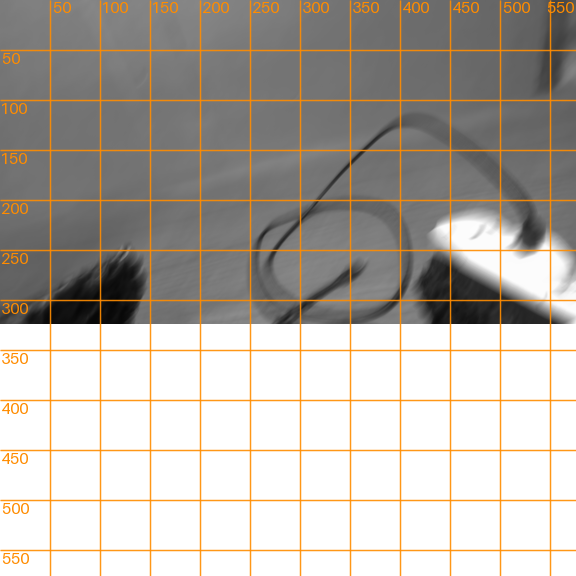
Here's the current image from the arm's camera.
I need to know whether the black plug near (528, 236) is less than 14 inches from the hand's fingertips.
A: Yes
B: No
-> A
